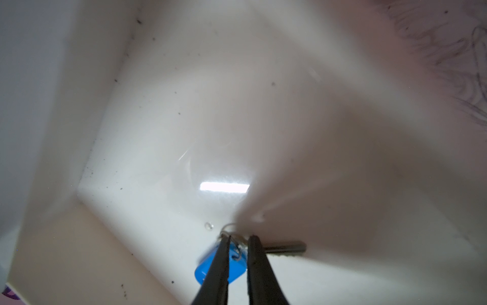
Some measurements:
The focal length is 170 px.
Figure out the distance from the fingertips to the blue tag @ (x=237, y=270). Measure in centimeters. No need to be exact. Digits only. 2
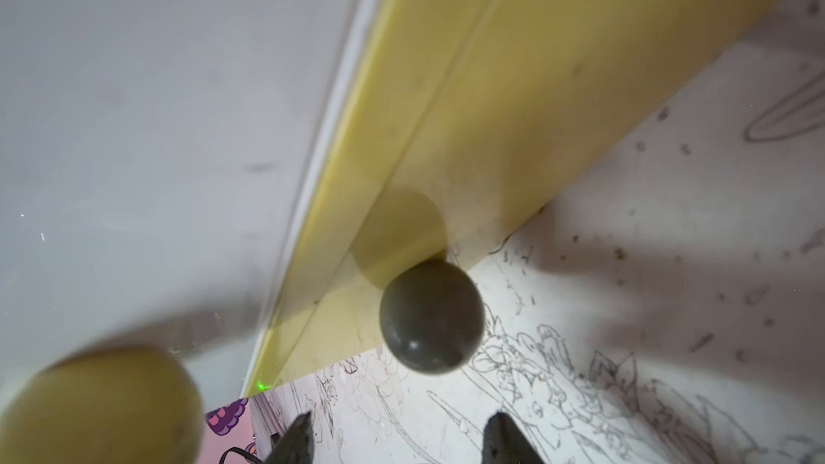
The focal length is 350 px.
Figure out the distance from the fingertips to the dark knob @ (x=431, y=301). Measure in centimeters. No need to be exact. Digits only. 4
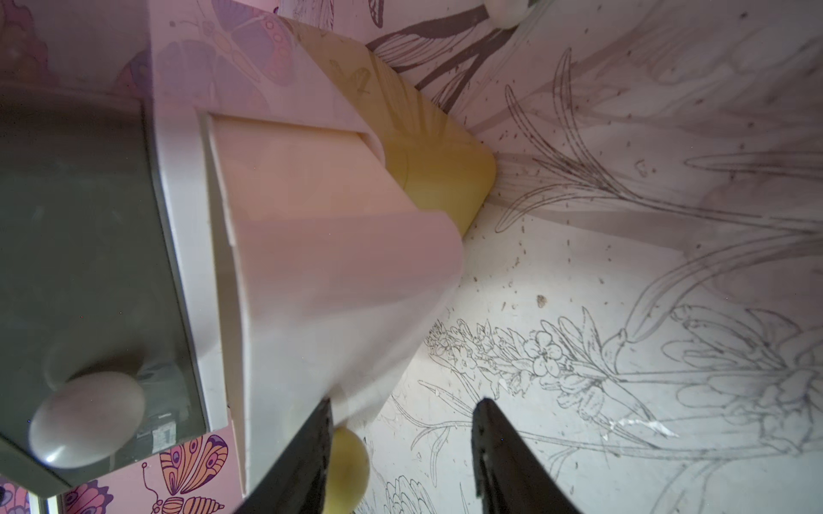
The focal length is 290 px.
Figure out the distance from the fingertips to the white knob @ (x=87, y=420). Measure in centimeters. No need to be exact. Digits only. 11
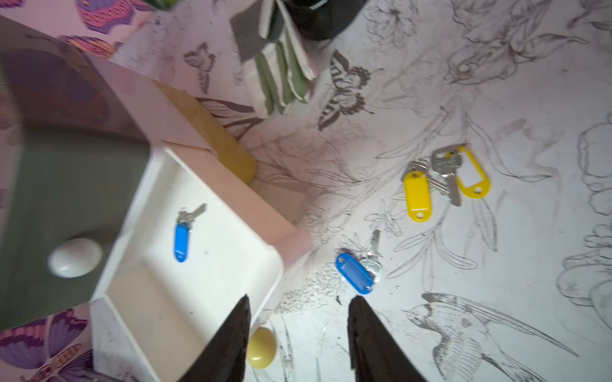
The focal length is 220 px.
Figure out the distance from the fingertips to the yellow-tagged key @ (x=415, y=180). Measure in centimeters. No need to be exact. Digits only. 18
